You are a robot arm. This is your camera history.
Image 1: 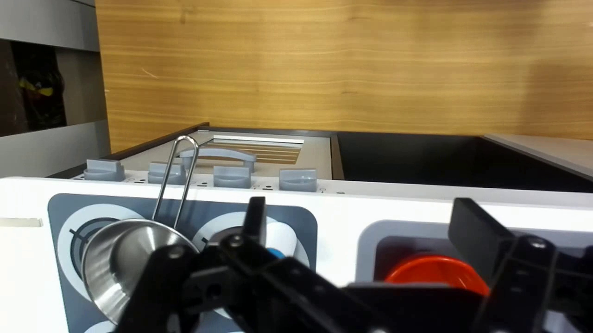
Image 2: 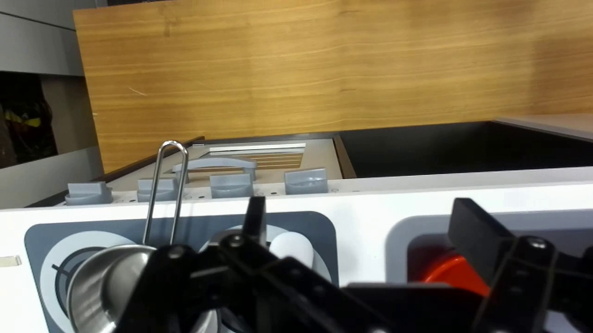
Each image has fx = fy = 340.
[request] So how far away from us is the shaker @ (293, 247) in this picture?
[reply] 25.5 cm
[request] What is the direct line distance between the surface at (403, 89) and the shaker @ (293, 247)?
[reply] 54.2 cm
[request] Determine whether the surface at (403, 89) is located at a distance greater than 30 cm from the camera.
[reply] yes
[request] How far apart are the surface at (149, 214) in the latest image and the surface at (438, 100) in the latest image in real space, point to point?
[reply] 62.6 cm
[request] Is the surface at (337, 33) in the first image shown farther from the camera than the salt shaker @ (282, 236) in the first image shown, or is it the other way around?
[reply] the surface at (337, 33) in the first image shown
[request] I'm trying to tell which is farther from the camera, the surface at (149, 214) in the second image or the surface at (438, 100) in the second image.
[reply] the surface at (438, 100) in the second image
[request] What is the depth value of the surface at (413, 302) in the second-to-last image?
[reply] 9.0 cm
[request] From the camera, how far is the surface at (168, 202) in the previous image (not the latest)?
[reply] 30.3 cm
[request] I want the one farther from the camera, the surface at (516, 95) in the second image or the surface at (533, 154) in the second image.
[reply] the surface at (516, 95) in the second image
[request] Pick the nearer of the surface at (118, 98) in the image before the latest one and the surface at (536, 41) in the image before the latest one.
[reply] the surface at (536, 41) in the image before the latest one
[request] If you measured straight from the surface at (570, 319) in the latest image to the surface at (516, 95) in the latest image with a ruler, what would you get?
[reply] 69.1 cm
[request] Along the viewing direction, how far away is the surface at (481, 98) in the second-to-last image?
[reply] 71.6 cm
